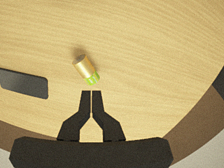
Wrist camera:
- Judge whether the battery located at x=86, y=69 lies more than 50 centimeters away from the camera. Return a boolean.
= False
- What's the z-distance of the spot at pixel x=39, y=38 from the camera in centimetres? Number only.
= 22.9
- depth of the spot at pixel x=155, y=101 relative to the phone located at x=23, y=83, how much more
(Unit: centimetres) Number only.
= 9.5
- How much distance separates the camera from the spot at pixel x=130, y=91 in centimetres? Number only.
= 34.7
- Okay, how far behind the spot at pixel x=126, y=55 does the spot at pixel x=168, y=73 sit in centimetres? Number only.
= 4.4
- How far back from the lens is the spot at pixel x=47, y=67 in centimetres? Number only.
= 27.8
- The spot at pixel x=183, y=82 is how far from the camera in centimetres? Number only.
= 34.8
